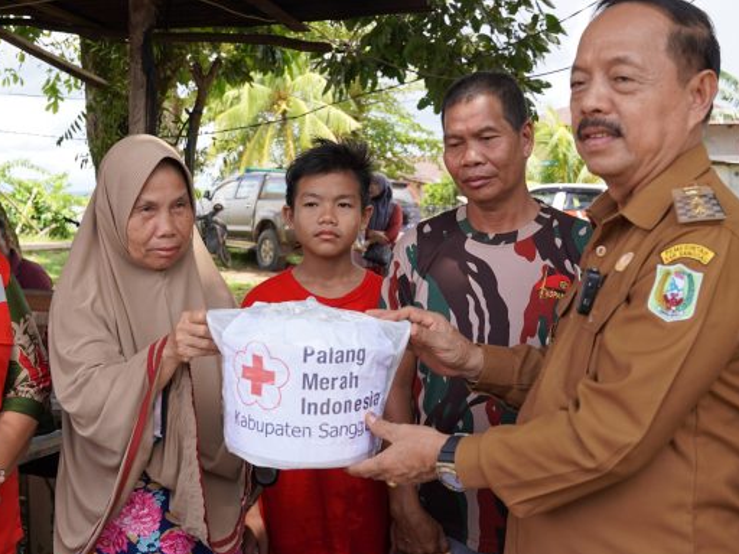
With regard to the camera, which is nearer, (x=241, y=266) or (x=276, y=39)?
(x=276, y=39)

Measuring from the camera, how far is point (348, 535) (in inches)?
115

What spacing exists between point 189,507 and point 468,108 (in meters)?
1.22

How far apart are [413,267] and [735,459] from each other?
3.82 feet

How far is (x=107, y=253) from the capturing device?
7.92 feet

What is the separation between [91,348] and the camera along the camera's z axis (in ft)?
7.56

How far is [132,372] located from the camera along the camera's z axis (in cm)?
222

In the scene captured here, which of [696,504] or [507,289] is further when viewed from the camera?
[507,289]

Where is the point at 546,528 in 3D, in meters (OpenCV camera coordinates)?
(0.33, 0.47, 1.89)

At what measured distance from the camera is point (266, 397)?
1818 mm

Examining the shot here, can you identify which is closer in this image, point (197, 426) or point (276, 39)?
point (197, 426)

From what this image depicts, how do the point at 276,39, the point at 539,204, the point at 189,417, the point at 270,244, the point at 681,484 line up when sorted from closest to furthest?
the point at 681,484 < the point at 189,417 < the point at 539,204 < the point at 276,39 < the point at 270,244

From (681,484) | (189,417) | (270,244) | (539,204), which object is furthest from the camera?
(270,244)

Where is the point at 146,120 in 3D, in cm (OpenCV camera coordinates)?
(-116, -81, 531)

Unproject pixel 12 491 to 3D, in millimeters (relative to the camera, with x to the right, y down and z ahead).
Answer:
(-856, 513, 2402)

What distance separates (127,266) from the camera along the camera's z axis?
2.43 meters

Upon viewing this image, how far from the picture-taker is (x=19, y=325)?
2.43 m

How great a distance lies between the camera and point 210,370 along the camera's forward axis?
7.99ft

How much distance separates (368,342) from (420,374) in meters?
0.95

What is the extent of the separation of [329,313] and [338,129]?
23.6 metres

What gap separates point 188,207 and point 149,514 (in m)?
0.74

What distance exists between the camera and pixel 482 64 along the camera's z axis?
6.14 metres

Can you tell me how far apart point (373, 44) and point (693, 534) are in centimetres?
482
